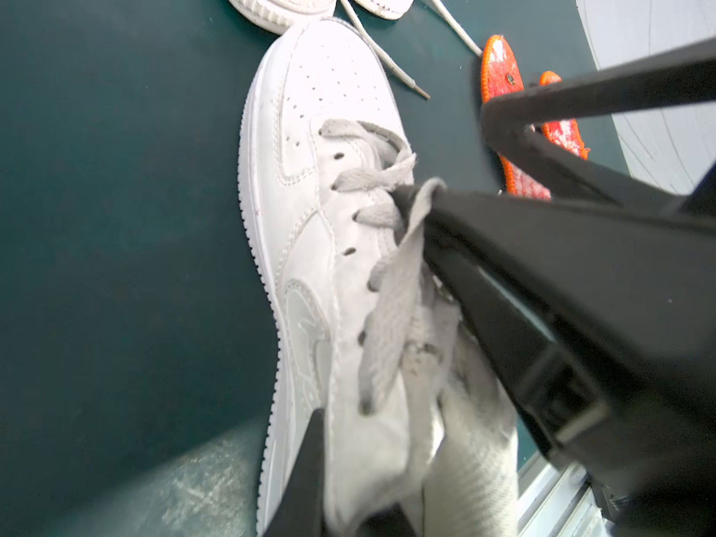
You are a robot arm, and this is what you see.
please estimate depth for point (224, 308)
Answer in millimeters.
144 millimeters
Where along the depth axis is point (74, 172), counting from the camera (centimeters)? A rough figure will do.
12 centimeters
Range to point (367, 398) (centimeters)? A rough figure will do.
7 centimeters
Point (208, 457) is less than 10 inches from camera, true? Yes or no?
Yes
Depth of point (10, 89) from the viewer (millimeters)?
110 millimeters
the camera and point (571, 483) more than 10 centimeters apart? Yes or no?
Yes
